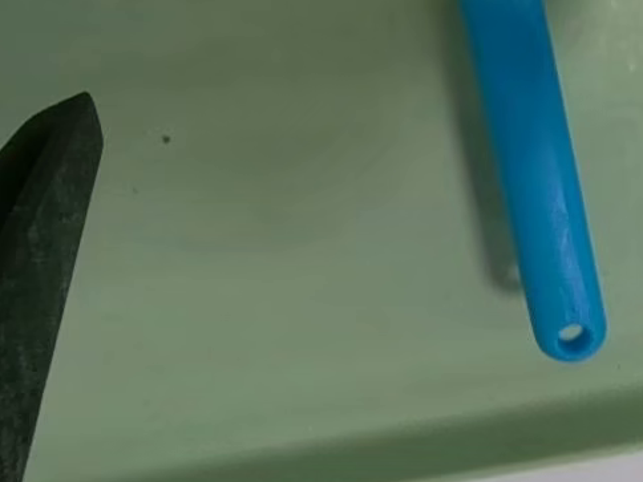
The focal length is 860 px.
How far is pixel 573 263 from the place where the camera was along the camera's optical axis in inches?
6.34

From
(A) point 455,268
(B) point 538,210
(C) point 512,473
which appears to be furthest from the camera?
(C) point 512,473

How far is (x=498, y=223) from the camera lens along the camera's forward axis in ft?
0.583

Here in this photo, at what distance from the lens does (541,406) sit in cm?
19.8

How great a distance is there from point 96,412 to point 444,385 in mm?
79

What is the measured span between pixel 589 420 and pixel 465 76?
0.087m

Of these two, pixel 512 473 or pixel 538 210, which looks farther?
pixel 512 473

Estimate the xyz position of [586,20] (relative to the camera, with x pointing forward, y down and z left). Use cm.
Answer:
(15.8, -4.2, -5.1)

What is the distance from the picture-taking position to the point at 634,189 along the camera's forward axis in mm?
174

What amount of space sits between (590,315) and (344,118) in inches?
2.39

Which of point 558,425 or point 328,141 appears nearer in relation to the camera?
point 328,141

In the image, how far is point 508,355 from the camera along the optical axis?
19.2 centimetres

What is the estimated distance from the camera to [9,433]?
9.1 cm

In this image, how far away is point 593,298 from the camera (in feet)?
0.539

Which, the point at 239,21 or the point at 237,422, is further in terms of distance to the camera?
the point at 237,422

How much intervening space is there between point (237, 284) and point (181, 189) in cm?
2.4

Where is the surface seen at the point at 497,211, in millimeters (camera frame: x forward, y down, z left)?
(176, -6, -37)

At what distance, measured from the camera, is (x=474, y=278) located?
7.23 inches

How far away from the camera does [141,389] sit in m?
0.198

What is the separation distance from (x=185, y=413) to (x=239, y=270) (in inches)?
1.55

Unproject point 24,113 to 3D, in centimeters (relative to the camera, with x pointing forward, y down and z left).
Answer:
(16.9, -2.5, 5.8)

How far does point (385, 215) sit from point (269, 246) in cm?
2.5

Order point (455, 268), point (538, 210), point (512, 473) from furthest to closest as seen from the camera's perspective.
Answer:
point (512, 473), point (455, 268), point (538, 210)
